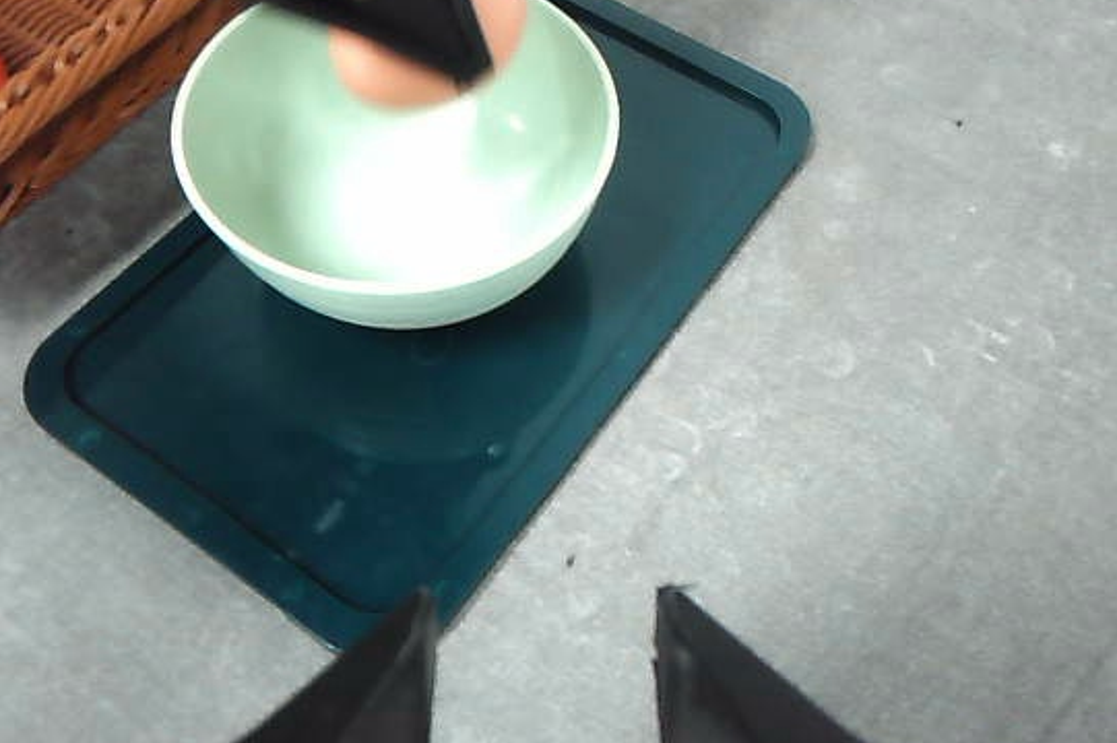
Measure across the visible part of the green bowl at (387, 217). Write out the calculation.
True size ≈ 12.5 cm
Edges: (177, 174), (615, 154)
Size in pixels = √((615 - 177)² + (174 - 154)²) = 438 px
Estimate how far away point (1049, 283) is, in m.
0.34
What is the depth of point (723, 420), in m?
0.31
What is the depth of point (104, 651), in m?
0.27
